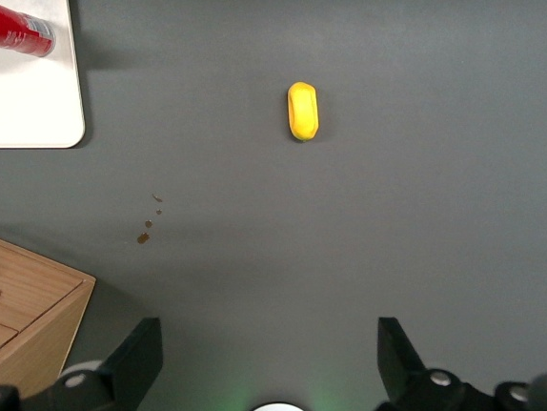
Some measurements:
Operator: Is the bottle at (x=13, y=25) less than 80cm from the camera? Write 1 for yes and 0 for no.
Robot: 1
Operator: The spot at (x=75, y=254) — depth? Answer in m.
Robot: 0.631m
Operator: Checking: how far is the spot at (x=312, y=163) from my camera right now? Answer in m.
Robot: 0.584m
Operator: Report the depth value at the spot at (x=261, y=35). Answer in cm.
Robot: 53.6cm
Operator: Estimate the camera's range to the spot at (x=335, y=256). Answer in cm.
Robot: 62.4cm
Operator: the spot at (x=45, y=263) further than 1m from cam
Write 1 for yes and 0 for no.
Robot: 0
